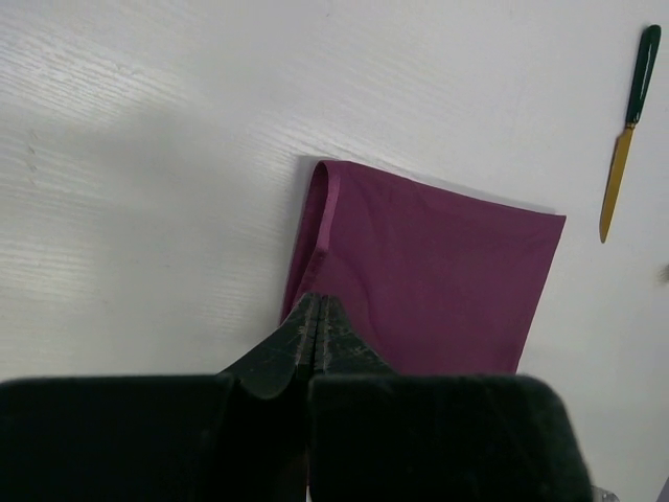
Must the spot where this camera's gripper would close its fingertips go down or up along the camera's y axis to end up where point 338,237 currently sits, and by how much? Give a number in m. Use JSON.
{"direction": "up", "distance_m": 0.029}

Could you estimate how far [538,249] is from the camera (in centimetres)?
36.5

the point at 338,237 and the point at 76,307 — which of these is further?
the point at 338,237

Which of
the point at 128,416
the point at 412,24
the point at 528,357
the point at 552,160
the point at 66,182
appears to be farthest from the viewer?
the point at 528,357

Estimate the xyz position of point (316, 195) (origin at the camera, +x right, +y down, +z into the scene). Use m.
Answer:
(-0.014, -0.040, 0.267)

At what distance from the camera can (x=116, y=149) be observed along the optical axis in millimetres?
215

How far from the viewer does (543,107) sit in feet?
1.083

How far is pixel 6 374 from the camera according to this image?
0.731 feet

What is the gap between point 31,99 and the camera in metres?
0.195

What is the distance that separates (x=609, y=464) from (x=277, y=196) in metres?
0.603

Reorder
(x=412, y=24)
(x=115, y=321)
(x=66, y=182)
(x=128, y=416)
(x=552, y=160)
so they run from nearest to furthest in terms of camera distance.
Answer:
(x=128, y=416)
(x=66, y=182)
(x=115, y=321)
(x=412, y=24)
(x=552, y=160)

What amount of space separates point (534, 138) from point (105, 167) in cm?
31.5

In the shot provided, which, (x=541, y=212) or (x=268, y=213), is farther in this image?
(x=541, y=212)

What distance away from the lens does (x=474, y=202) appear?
1.061 ft

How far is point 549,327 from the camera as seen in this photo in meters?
0.413

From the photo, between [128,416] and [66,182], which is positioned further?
[66,182]

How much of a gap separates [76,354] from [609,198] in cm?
46.2

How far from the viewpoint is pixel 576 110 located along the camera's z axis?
34.6cm

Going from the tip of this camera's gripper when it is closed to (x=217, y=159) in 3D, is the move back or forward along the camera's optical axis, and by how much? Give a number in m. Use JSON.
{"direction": "forward", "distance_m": 0.089}

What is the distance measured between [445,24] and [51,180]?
25.8cm

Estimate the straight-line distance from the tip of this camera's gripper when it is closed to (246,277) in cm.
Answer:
12.7

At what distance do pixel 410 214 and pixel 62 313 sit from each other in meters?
0.228

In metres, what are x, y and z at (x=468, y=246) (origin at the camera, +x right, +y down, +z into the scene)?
(0.107, -0.009, 0.332)

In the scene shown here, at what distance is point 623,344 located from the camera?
1.587ft

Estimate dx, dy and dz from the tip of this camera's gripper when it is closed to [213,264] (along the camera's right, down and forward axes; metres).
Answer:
(-0.071, -0.012, 0.104)

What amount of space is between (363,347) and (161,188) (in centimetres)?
18.2

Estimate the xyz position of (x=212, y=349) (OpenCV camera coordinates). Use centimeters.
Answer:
(-8.2, 6.1, 26.9)
